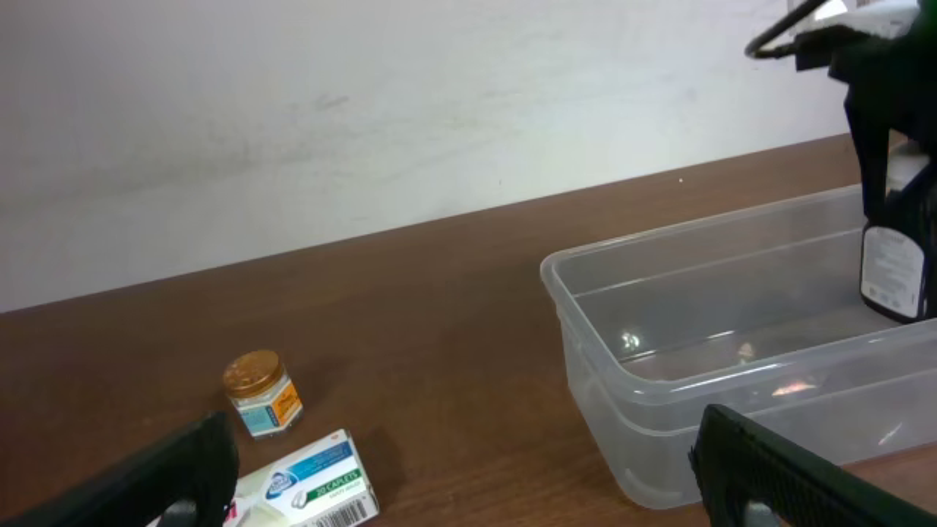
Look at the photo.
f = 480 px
From the wrist camera's view, on which side of the gripper, left or right, could another object sit without sharing the jar's side?
(1) right (2) left
1
Does the container near [713, 314] come before or after the image centre in a left-to-right scan?
(1) before (2) after
2
To hold on to the container near [713, 314] for as long as possible while panning, which way should the camera go, left or right?
(1) left (2) right
2
